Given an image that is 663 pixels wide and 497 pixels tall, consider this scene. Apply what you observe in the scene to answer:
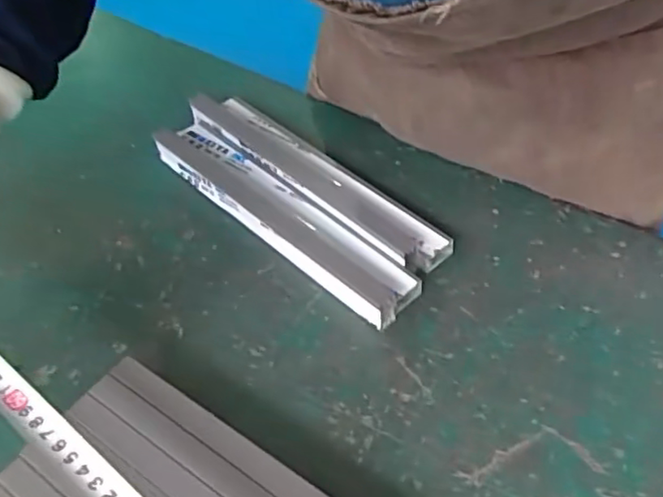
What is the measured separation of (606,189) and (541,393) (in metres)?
0.167

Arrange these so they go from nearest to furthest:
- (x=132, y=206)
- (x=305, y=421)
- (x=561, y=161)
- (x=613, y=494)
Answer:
(x=613, y=494) → (x=305, y=421) → (x=561, y=161) → (x=132, y=206)

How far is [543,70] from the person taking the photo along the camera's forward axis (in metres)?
0.390

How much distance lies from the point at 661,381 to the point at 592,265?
0.315 ft

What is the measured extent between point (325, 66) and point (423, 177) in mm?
136

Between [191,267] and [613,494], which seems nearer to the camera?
[613,494]

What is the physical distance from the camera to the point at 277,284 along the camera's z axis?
448 mm

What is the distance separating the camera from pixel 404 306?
0.421m

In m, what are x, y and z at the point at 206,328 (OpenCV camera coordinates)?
(-0.086, 0.056, 0.433)

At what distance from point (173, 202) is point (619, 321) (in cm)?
35.5

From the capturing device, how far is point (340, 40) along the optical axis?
50.7cm

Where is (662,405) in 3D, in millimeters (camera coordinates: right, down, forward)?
(197, 94, 361)

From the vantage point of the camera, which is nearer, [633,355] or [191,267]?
[633,355]

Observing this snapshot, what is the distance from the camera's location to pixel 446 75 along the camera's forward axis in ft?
1.356

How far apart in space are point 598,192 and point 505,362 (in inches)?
6.08

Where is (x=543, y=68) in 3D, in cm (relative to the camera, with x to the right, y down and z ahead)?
(13.5, -11.4, 39.0)

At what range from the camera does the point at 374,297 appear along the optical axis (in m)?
0.402

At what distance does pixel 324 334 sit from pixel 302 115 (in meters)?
0.258

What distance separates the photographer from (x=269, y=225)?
46.1 cm

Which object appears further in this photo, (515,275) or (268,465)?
(515,275)

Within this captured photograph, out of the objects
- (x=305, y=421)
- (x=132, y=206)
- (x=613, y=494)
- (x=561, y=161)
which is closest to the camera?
(x=613, y=494)

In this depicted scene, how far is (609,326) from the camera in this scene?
400 mm

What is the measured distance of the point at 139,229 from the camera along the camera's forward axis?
50.6 cm
